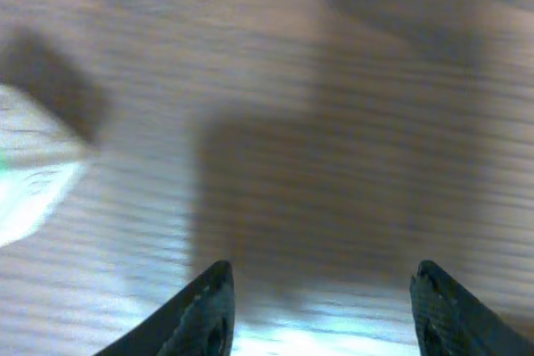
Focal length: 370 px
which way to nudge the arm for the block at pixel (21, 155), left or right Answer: left
